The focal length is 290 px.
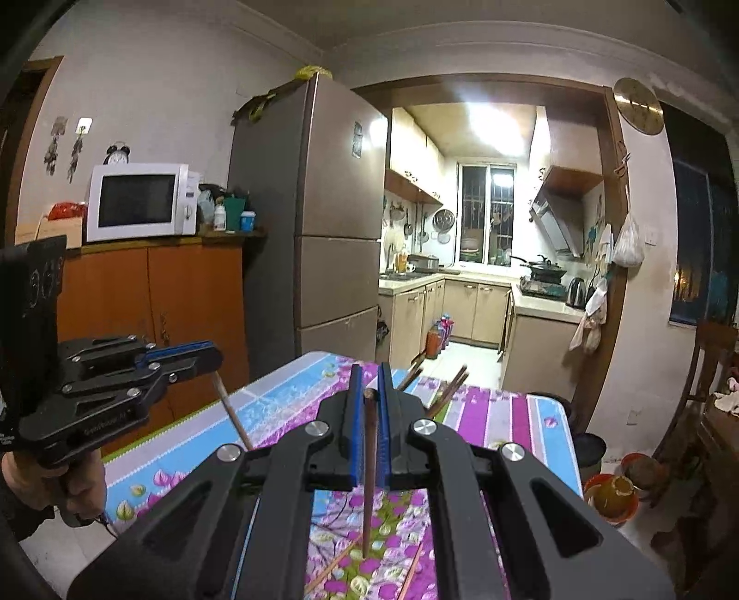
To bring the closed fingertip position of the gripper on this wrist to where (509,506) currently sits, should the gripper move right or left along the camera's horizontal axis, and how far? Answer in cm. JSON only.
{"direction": "right", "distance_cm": 3.2}

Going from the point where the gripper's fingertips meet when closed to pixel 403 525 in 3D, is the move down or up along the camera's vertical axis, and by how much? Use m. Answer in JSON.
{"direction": "down", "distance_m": 0.270}

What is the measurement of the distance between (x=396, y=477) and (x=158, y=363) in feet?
0.472

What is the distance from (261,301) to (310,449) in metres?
1.177

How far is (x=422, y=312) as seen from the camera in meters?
2.513

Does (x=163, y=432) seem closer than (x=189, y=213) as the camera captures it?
Yes

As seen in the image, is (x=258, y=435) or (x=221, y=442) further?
(x=258, y=435)

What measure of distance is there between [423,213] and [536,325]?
2468mm

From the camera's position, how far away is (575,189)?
5.078 ft

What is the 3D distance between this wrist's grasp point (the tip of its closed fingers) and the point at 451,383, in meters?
0.240

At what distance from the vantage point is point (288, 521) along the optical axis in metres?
0.044

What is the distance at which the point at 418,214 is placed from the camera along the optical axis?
355.8cm

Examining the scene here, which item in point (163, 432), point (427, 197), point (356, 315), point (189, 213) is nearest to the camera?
point (163, 432)

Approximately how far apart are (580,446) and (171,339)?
192.7cm

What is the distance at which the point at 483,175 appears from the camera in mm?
3212

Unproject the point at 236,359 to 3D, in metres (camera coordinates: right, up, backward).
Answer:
(-0.565, -0.228, -1.085)

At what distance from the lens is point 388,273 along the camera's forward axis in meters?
2.792

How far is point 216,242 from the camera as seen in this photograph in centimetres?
92.4

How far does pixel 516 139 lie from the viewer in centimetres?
228.4

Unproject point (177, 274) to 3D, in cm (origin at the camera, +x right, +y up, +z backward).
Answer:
(-65.8, 10.5, -79.9)

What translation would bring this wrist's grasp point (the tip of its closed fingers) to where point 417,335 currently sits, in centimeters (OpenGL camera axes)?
(41.9, -23.8, -239.5)

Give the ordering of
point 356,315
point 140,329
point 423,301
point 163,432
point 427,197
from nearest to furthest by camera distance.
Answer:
1. point 163,432
2. point 140,329
3. point 356,315
4. point 423,301
5. point 427,197

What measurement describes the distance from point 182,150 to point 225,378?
1.069 meters

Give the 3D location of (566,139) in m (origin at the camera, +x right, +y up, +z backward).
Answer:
(1.177, 0.999, -1.176)

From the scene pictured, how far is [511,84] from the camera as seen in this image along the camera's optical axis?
1055 mm

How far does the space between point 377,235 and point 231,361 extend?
913 mm

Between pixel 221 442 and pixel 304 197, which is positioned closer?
pixel 221 442
